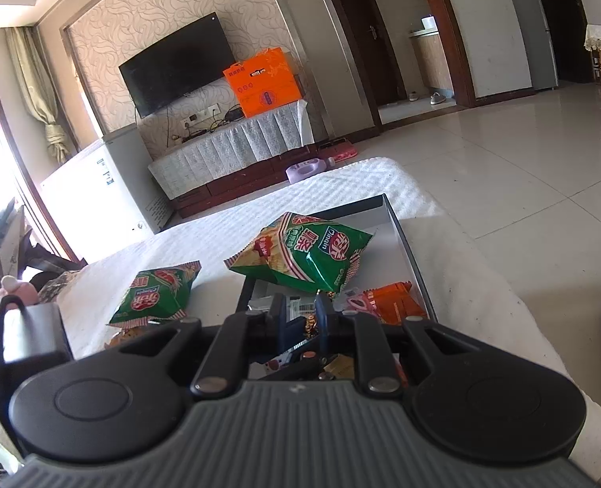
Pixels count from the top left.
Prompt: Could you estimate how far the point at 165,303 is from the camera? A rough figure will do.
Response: 32 centimeters.

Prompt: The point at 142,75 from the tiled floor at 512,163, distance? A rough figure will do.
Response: 266 centimeters.

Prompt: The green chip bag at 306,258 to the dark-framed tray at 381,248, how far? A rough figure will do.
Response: 10 centimeters.

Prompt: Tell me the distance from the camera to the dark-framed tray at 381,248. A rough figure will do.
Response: 33 centimeters.

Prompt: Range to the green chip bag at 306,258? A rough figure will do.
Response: 28 centimeters.

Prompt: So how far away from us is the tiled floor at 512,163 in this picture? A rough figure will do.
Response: 118 centimeters.

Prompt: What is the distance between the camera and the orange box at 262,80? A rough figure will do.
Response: 164 centimeters.

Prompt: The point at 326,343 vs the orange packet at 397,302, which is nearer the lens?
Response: The point at 326,343.

